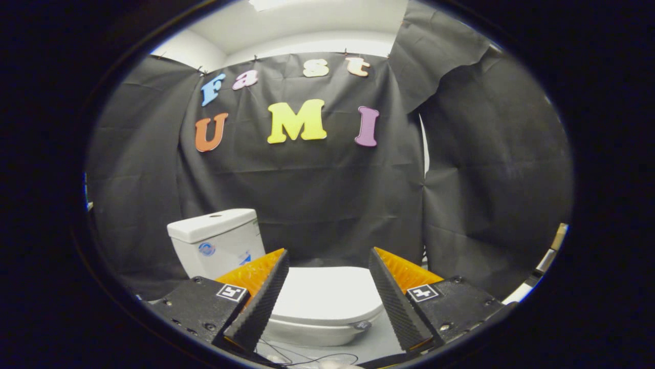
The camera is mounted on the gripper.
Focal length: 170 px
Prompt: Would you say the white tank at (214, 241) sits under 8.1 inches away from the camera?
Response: No

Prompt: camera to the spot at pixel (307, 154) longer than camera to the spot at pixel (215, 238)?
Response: Yes

